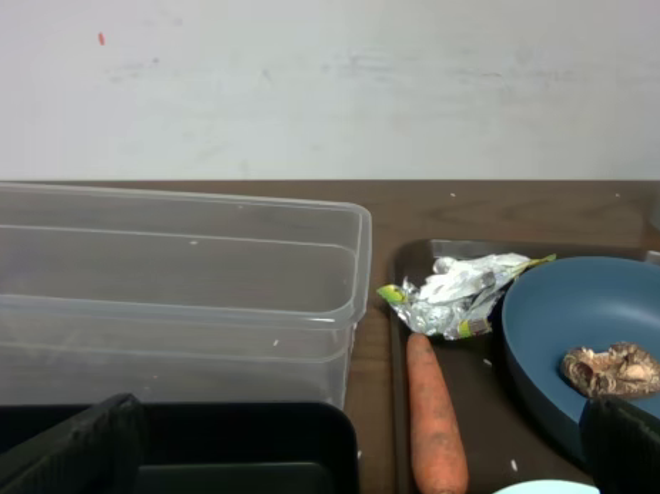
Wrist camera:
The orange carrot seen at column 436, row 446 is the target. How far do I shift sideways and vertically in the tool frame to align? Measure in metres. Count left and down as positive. -0.037, 0.127
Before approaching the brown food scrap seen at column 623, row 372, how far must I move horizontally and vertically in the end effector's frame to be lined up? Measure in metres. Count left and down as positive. -0.165, 0.126
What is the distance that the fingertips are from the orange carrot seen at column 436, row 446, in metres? 0.170
